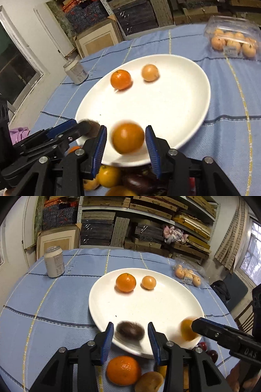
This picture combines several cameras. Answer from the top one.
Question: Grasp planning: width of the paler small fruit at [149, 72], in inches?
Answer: 1.5 inches or so.

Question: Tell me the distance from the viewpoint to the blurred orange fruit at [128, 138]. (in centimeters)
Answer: Somewhere near 12.1 centimeters.

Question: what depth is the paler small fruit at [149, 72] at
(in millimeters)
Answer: It's roughly 248 millimeters from the lens.

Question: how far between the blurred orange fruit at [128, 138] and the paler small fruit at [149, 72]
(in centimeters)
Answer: Estimated: 16.5 centimeters.

